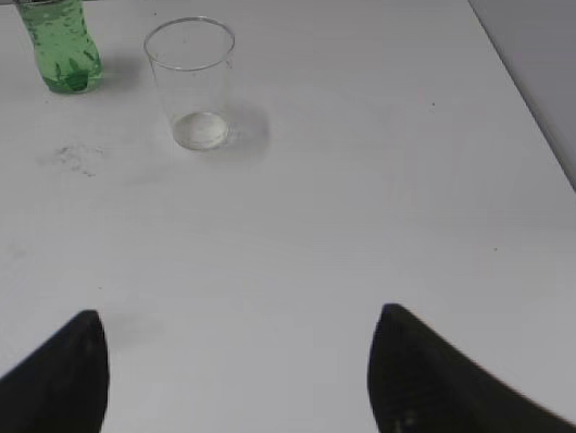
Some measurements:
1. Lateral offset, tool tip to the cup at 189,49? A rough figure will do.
For the cup at 189,49: 4 cm to the left.
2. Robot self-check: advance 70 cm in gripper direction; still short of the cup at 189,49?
No.
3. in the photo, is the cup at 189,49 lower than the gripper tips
No.
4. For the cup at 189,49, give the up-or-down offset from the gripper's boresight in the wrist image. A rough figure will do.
3 cm up relative to the gripper axis.
